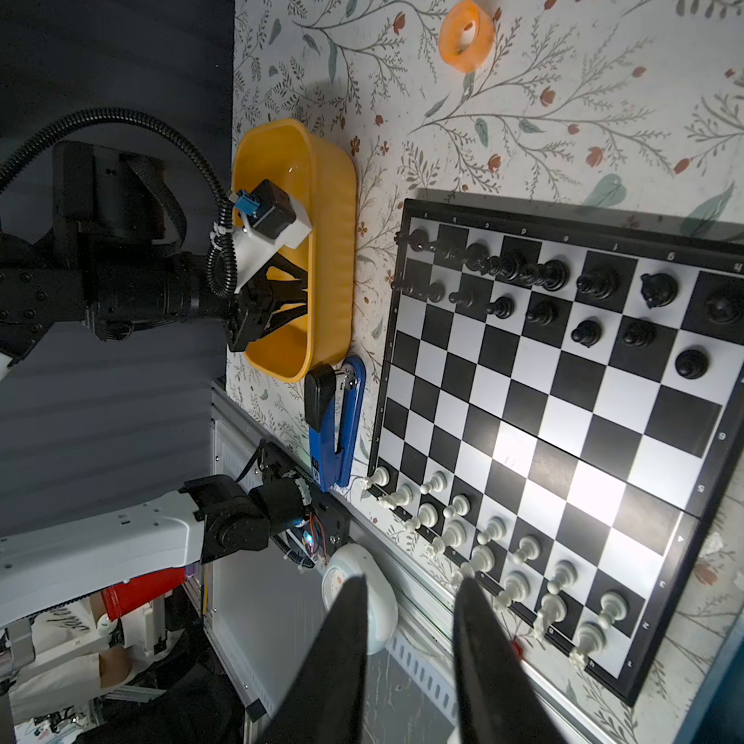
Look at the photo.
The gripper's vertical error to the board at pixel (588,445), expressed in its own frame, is 8.6 centimetres down.
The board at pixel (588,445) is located 22.3 centimetres from the end effector's fingertips.
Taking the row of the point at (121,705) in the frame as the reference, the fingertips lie above it.
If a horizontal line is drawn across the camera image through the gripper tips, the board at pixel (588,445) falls above it.
